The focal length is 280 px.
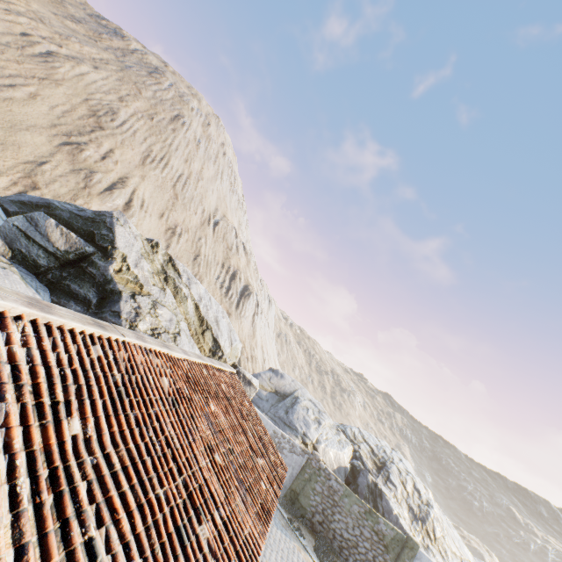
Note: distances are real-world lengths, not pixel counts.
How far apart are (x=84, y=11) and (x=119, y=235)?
73.4 metres

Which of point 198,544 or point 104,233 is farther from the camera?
point 104,233

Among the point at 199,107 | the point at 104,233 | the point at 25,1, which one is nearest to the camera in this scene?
the point at 104,233

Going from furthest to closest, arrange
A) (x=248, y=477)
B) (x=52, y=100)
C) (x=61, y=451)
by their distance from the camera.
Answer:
(x=52, y=100) → (x=248, y=477) → (x=61, y=451)

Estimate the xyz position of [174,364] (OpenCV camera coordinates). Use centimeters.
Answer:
(-243, 191, 639)

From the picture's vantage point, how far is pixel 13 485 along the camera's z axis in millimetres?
2184

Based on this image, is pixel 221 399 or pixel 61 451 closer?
pixel 61 451

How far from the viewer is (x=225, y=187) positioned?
224ft

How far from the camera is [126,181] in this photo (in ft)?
116

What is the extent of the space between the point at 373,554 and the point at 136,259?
67.4ft

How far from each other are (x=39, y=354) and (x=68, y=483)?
4.65 feet

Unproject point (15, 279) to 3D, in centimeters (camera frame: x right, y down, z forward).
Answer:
(-1069, -5, 1130)

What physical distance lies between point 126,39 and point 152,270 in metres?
70.1

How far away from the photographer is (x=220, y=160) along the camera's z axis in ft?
226

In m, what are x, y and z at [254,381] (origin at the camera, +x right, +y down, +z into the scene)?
(-1.86, 6.99, 19.53)

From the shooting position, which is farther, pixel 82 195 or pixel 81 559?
pixel 82 195

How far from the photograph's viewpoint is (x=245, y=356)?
39562 mm

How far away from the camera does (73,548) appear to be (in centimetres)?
228

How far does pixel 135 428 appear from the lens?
386cm

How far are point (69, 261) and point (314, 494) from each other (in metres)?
18.6

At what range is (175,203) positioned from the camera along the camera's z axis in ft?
146

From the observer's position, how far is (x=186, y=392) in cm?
614

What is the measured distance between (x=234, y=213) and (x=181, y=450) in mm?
69335
